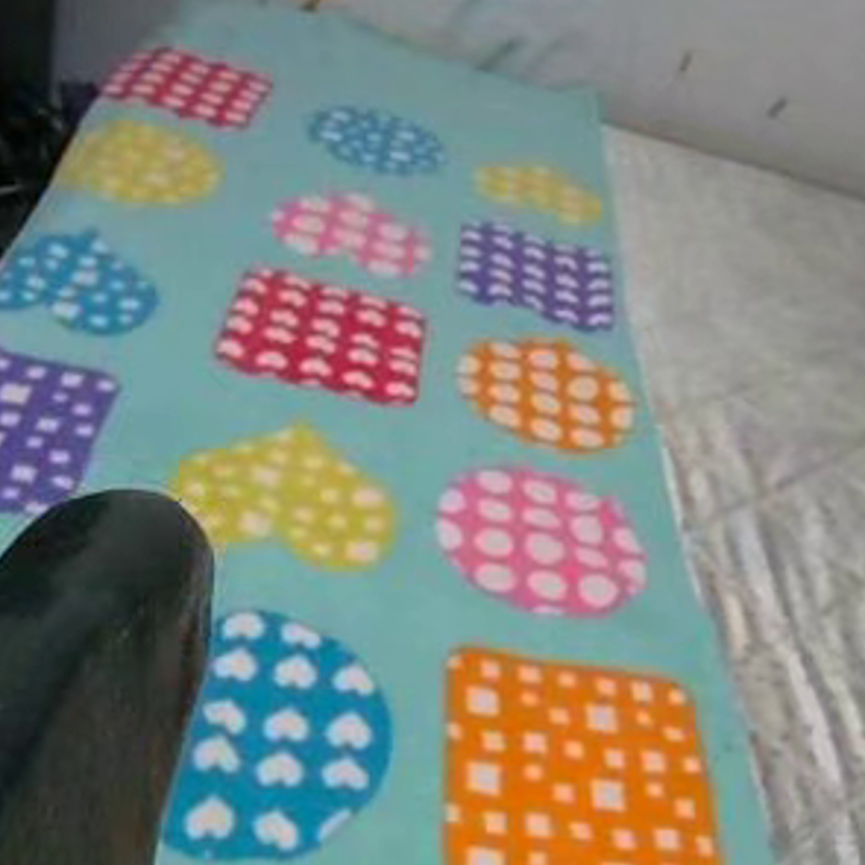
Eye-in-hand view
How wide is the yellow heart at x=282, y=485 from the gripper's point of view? 12.2 cm
